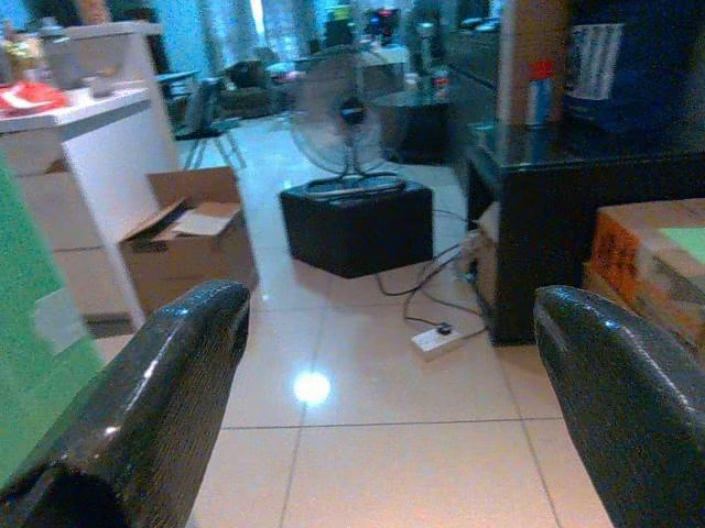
Length of the straight line joining the spot at [642, 450] and the spot at [44, 322] in metres? A rough figure will do.
Straight line: 0.36 metres.

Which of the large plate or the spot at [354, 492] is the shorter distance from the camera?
This image doesn't seem to have a large plate in it.

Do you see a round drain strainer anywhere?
no

Distance of the spot at [593, 101] from camera < 0.9 metres?
no

